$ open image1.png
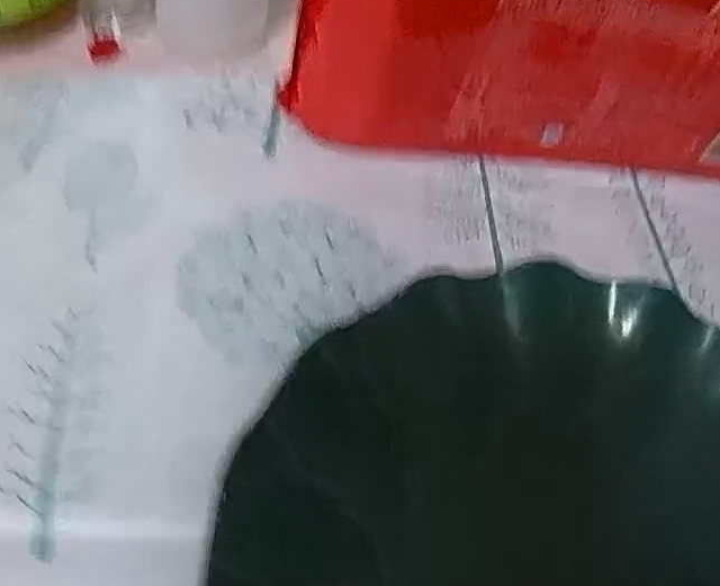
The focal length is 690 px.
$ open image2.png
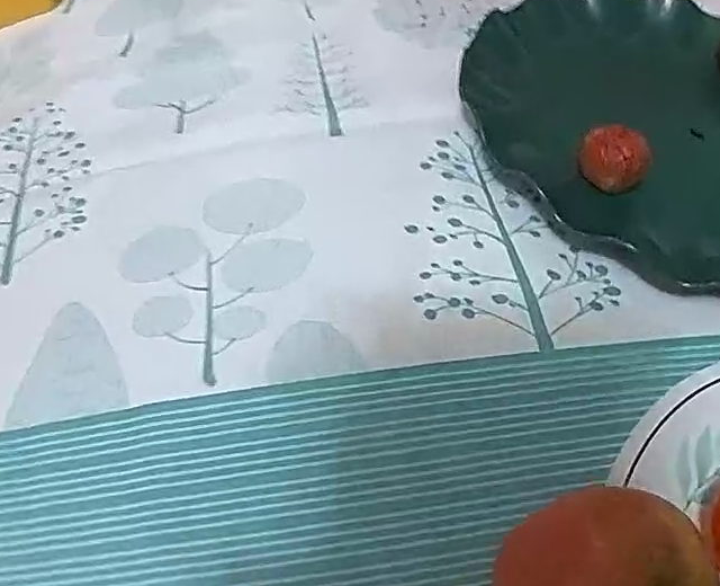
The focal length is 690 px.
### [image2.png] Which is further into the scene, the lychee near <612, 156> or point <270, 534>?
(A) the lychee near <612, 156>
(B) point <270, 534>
A

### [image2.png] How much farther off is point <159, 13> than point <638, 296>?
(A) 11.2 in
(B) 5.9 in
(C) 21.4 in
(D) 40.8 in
B

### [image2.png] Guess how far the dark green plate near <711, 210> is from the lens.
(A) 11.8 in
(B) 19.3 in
A

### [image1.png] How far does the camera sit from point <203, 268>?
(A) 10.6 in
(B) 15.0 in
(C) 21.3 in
A

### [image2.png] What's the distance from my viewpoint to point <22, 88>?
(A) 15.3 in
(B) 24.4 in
A

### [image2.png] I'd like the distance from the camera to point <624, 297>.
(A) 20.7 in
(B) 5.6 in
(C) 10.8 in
C

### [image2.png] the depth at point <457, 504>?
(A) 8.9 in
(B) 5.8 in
A

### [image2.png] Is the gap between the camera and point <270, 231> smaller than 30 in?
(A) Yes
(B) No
A

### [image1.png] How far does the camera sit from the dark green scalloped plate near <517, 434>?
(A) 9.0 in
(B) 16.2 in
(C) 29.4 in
A

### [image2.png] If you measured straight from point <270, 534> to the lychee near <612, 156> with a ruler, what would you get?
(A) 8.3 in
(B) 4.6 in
A

